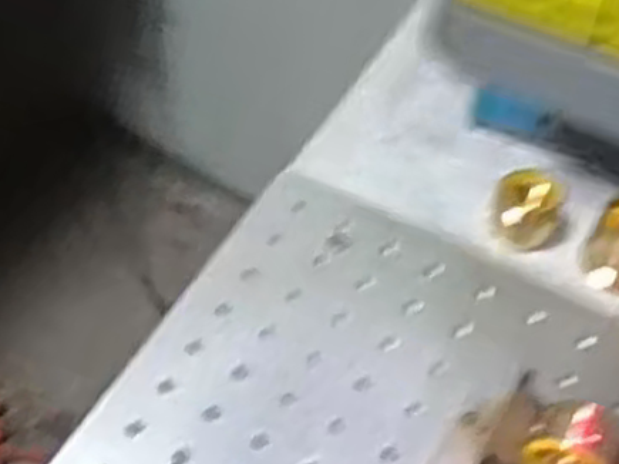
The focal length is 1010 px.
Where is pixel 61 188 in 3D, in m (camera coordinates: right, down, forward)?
(-0.321, -0.056, 1.286)

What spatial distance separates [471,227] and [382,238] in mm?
48

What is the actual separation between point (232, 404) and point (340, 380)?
0.052 metres

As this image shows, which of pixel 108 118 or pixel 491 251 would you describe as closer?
pixel 491 251

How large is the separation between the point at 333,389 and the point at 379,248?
0.085 metres

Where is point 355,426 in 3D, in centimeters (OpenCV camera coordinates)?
(1.9, 8.6, 45.8)

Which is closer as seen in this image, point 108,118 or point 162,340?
point 162,340

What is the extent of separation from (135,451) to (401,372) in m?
0.128

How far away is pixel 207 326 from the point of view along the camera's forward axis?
47.8cm

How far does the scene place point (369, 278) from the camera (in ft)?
1.656

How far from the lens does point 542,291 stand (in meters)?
0.507

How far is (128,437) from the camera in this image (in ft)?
1.426

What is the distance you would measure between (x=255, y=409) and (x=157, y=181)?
0.955 m

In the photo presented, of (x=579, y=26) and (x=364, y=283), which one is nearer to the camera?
(x=579, y=26)

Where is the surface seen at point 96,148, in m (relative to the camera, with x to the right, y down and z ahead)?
(-0.279, -0.109, 1.303)

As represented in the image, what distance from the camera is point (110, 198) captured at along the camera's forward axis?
1.340m

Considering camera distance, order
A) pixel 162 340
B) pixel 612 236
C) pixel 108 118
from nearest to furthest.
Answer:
pixel 162 340
pixel 612 236
pixel 108 118

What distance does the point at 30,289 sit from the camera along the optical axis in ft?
4.222

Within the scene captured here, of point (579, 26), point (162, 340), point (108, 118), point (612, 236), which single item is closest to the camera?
point (579, 26)

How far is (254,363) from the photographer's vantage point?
469mm

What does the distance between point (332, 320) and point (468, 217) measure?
0.099 metres

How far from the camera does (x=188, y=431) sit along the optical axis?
0.442 m

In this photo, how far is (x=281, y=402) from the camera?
0.459 meters
